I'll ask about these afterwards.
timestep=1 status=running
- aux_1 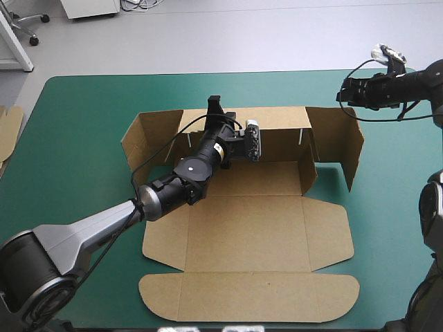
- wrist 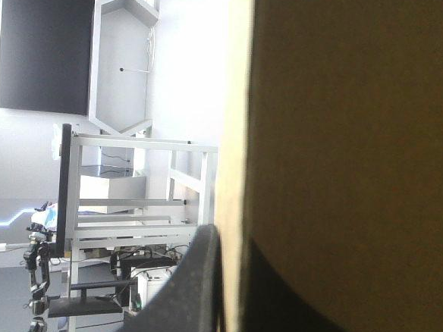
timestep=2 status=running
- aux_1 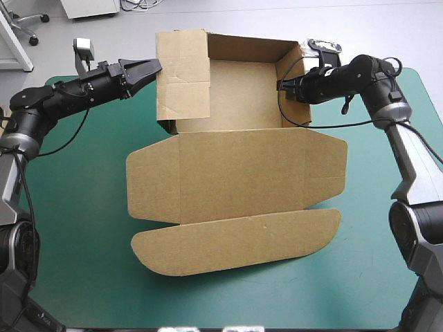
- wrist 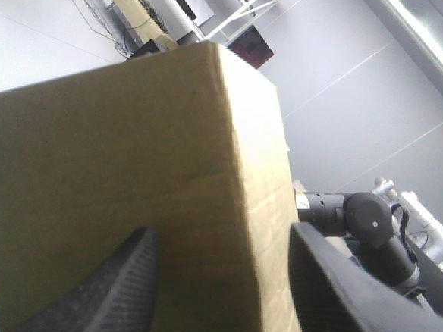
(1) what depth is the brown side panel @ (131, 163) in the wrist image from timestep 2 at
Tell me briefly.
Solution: 0.12m from the camera.
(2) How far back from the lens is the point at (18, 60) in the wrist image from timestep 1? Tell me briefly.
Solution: Estimated at 5.25m.
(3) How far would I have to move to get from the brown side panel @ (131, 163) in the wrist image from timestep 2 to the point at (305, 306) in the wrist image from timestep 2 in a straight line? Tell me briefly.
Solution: ~0.07m
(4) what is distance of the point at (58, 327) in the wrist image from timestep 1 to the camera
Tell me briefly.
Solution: Roughly 2.84m from the viewpoint.
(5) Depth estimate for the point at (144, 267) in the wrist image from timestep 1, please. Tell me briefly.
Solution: It's about 2.78m away.
